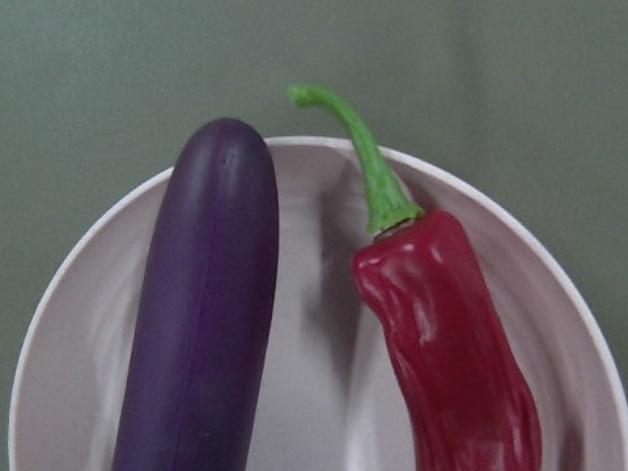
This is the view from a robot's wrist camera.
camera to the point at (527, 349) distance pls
190 millimeters
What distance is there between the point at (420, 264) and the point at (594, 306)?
68 millimeters
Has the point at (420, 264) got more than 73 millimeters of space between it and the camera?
yep
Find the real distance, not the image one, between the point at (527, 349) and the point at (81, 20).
206 millimeters
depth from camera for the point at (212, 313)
165 millimeters
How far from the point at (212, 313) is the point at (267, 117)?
87 millimeters
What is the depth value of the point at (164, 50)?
232 millimeters
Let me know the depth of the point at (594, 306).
194 millimeters
